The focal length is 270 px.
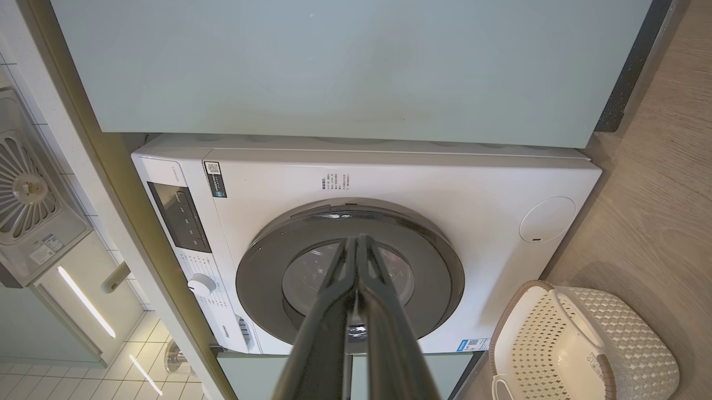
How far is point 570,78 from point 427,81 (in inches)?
8.61

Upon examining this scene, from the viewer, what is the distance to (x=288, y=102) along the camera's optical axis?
39.6 centimetres

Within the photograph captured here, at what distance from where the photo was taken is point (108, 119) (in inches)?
15.99

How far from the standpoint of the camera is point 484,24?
35.2 cm

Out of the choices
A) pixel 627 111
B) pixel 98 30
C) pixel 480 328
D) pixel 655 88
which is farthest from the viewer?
pixel 480 328

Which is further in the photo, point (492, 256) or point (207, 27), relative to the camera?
point (492, 256)

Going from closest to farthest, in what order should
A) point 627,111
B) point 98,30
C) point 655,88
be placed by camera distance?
point 98,30
point 655,88
point 627,111

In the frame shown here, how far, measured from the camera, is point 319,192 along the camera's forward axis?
46.5cm

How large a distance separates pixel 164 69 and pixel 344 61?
25.1 centimetres

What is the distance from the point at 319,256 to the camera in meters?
0.555

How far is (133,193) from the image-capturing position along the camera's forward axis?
495 millimetres

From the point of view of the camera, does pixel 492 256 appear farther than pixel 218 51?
Yes

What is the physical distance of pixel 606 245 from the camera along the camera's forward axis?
0.494 m

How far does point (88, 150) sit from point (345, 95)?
1.382 feet

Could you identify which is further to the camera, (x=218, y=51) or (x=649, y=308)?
(x=649, y=308)

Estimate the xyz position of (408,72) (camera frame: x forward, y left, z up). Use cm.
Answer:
(38.0, -7.6, 18.0)

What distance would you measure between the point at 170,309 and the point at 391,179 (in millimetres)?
594

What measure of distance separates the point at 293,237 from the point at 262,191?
0.332 feet

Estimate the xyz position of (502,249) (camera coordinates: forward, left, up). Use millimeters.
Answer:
(570, -312, -105)

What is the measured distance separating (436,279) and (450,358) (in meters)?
0.438

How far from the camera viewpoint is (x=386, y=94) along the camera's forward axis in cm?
39.4

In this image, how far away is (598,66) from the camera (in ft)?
1.263

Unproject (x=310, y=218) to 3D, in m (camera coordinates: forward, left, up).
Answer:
(0.468, 0.076, -0.032)
